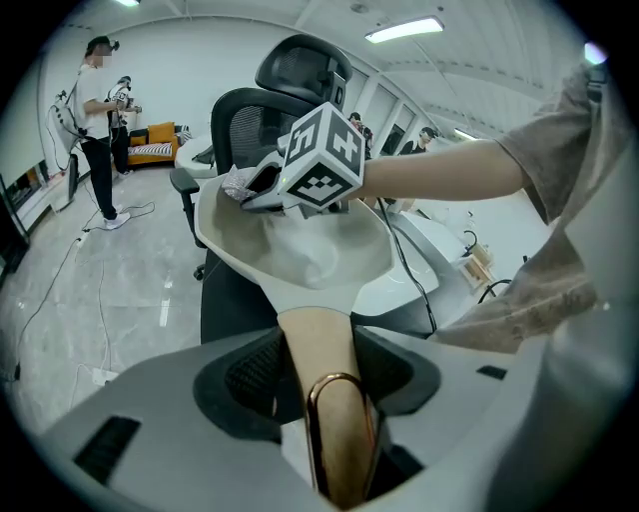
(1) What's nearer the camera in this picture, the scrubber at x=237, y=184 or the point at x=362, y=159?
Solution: point at x=362, y=159
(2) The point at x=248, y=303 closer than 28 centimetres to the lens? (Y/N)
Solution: Y
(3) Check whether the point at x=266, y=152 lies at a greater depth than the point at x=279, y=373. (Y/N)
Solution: Y
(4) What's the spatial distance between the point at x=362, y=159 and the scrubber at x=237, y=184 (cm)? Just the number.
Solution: 19.6
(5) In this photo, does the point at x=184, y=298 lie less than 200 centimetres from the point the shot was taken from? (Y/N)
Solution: Y
